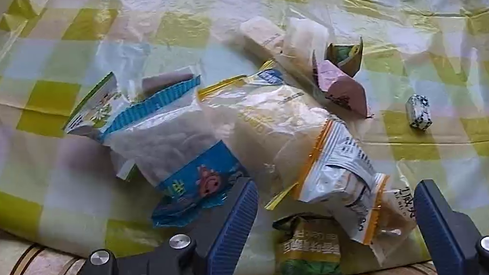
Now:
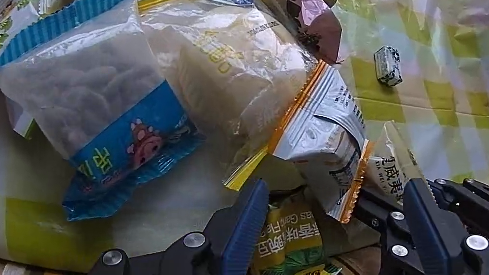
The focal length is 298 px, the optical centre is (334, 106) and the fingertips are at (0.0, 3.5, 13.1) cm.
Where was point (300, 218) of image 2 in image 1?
[326, 237]
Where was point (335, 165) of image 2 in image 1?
[348, 200]
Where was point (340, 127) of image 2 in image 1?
[347, 171]
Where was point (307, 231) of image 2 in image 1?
[328, 249]
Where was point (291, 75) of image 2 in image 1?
[311, 129]
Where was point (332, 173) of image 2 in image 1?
[348, 207]
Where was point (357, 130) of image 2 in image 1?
[364, 171]
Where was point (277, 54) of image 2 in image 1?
[300, 116]
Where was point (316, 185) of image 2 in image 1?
[339, 217]
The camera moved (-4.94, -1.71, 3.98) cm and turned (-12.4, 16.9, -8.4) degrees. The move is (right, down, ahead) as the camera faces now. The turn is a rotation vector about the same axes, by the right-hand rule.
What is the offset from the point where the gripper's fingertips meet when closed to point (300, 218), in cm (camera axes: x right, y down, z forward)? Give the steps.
In image 1: (326, 237)
Lens distortion: small
Corrected for the turn = (326, 237) rotated by (12.4, -16.9, 8.4) degrees = (224, 162)
Shift in x = 224 - 300 = -76 px
Pixels from centre = 224 - 334 = -110 px
Depth = (focal length * move right - pixels from centre * move ahead) / shift = (298 * (-4.94) - (-110) * 3.98) / (-76) = (-1472.12 - (-437.8)) / (-76) = -1034.32 / (-76) = 13.6 cm
Right of the camera ~ -1.6 cm
Down from the camera ~ 5.4 cm
Offset = (right, down, depth) - fingertips = (-1.6, 5.4, 13.6) - (0.0, 3.5, 13.1) = (-1.6, 1.9, 0.5) cm
Between the fingers? no
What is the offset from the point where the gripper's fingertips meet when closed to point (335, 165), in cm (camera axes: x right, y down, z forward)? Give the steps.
In image 1: (348, 200)
Lens distortion: small
Corrected for the turn = (348, 200) rotated by (12.4, -16.9, 8.4) degrees = (251, 129)
Shift in x = 251 - 335 = -84 px
Pixels from centre = 251 - 334 = -83 px
Depth = (focal length * move right - pixels from centre * move ahead) / shift = (298 * (-4.94) - (-83) * 3.98) / (-84) = (-1472.12 - (-330.34)) / (-84) = -1141.78 / (-84) = 13.6 cm
Right of the camera = (x - centre x) * depth / focal length = (335 - 334) * 13.6 / 298 = 0.0 cm
Down from the camera = (y - centre y) * depth / focal length = (165 - 106) * 13.6 / 298 = 2.7 cm
Offset = (right, down, depth) - fingertips = (0.0, 2.7, 13.6) - (0.0, 3.5, 13.1) = (0.0, -0.8, 0.5) cm
Between the fingers? maybe
